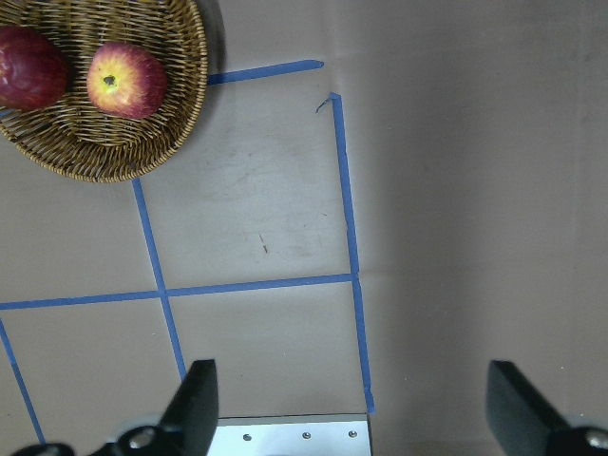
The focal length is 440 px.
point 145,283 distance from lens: 55 cm
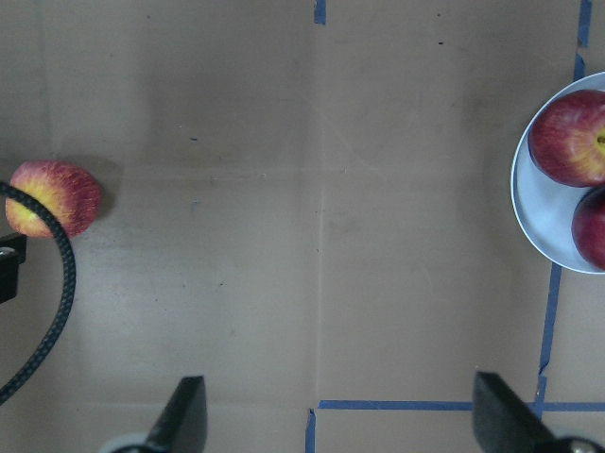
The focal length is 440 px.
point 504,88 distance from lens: 40 cm
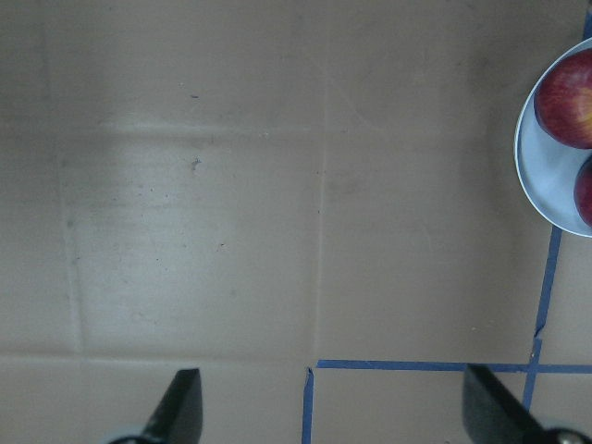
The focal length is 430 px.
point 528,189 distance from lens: 40 cm
